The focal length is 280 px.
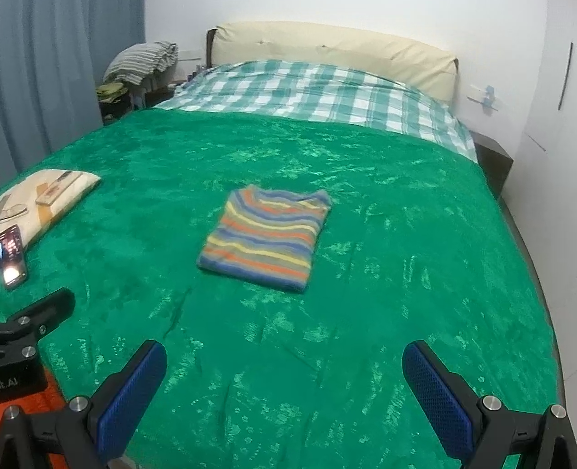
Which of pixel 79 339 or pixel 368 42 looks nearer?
pixel 79 339

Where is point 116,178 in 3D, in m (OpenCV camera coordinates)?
(-0.503, -0.178, 0.704)

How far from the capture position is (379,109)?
126.1 centimetres

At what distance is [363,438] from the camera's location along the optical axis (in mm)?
266

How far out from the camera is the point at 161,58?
70.32 inches

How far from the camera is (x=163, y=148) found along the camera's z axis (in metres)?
0.865

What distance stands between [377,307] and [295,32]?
176.5cm

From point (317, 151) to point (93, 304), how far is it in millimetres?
744

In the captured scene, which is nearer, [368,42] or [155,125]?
[155,125]

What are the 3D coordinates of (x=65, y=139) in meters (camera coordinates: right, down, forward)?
(-1.567, -0.729, 1.449)

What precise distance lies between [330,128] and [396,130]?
0.327m

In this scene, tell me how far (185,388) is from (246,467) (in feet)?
0.422

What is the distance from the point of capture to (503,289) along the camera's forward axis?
0.443 m

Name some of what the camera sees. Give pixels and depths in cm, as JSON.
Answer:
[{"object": "green bedspread", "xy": [370, 244], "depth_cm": 52.7}, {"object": "small striped shirt", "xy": [268, 238], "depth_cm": 51.8}]

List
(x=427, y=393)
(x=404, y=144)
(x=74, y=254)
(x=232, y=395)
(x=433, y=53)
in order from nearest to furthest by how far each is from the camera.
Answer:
(x=427, y=393)
(x=232, y=395)
(x=74, y=254)
(x=404, y=144)
(x=433, y=53)

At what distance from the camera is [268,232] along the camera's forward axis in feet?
1.740

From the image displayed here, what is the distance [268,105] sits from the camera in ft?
4.316

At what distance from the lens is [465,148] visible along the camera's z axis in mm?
1150
